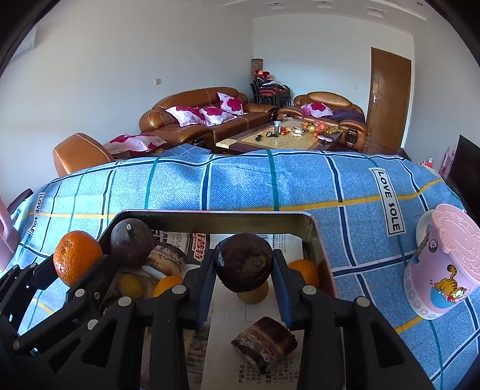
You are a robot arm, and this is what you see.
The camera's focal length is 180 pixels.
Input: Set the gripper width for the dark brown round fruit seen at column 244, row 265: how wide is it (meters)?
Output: 0.035 meters
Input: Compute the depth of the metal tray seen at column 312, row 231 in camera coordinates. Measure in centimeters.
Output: 15.6 centimeters
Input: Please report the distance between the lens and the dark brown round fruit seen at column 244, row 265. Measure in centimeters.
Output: 10.3 centimeters
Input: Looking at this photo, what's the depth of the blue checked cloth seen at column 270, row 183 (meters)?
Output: 0.208 meters
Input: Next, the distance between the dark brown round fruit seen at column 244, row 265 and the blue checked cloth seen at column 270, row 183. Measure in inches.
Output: 4.9 inches
